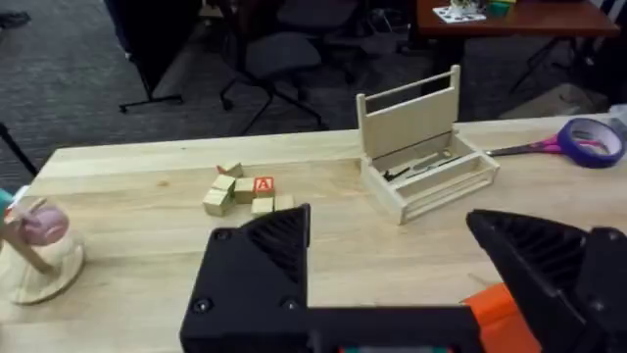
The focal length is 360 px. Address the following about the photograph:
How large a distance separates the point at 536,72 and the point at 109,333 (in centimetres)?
276.9

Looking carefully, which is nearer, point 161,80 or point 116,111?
point 116,111

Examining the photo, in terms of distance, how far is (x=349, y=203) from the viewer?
57.1 cm

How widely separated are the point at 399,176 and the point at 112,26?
3.622 m

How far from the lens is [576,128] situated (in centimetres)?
63.2

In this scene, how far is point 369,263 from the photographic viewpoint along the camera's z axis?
19.38 inches

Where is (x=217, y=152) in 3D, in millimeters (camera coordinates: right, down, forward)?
(-178, -53, 681)

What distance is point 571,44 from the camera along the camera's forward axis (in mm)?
2408

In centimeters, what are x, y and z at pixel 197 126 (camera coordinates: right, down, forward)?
(-68.2, -32.8, 215.3)

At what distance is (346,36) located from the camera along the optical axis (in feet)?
9.123

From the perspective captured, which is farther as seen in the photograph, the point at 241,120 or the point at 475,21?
the point at 241,120

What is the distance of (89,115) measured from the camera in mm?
2279

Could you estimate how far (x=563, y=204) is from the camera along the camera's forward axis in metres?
0.546

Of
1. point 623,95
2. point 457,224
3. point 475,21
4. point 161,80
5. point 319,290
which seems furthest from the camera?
point 161,80

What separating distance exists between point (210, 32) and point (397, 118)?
2969mm

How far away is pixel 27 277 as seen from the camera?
493mm

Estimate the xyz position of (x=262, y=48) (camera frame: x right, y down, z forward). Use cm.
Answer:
(-25.3, -68.8, 186.3)

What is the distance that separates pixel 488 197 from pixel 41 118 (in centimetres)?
267.3

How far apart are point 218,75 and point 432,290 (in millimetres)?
2438

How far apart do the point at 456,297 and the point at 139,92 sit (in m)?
2.527

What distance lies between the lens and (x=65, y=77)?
2638mm

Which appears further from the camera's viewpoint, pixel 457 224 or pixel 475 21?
pixel 475 21

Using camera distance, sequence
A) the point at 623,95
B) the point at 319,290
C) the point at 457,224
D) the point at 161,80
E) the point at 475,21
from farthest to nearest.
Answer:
1. the point at 161,80
2. the point at 623,95
3. the point at 475,21
4. the point at 457,224
5. the point at 319,290
